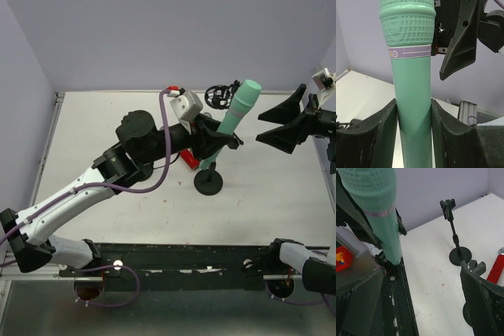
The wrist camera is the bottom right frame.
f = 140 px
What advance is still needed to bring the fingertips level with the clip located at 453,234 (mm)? ~343 mm
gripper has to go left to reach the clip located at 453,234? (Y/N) N
